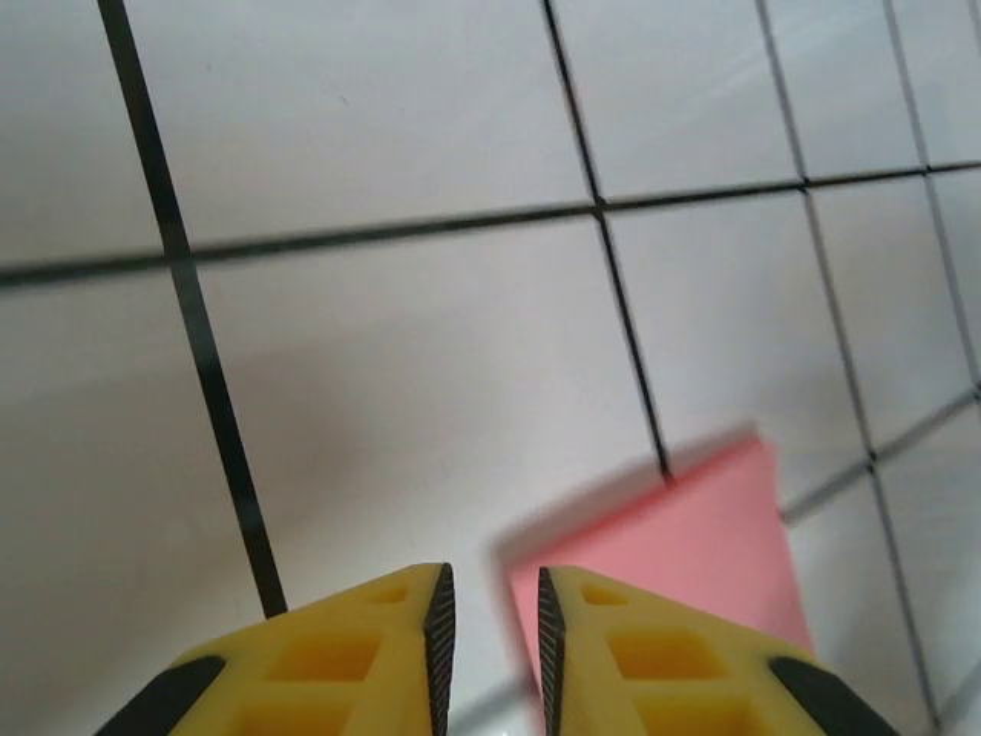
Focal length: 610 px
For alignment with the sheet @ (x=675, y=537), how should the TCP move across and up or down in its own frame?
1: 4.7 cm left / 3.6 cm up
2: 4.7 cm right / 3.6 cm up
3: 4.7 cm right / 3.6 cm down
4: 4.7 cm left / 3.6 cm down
3: 4.7 cm right / 3.6 cm down
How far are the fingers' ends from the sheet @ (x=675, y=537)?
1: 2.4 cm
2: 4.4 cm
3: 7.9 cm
3: 7.9 cm
